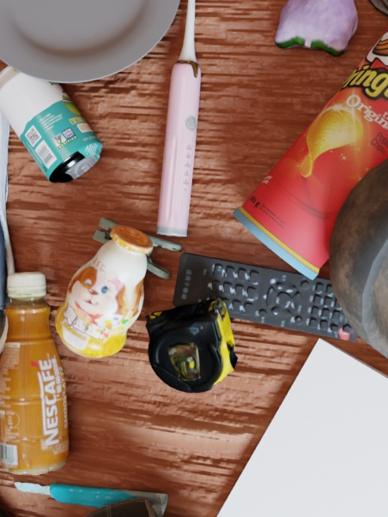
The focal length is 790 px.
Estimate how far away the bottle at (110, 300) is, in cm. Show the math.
Opposite edges: (139, 230), (77, 354)
Real span ≈ 11.3 cm
Span in pixels = √((139 − 77)² + (354 − 230)²) = 139 px
Distance from the camera = focal length × real span ÷ span in pixels = 790 × 11.3 ÷ 139 = 64.2 cm
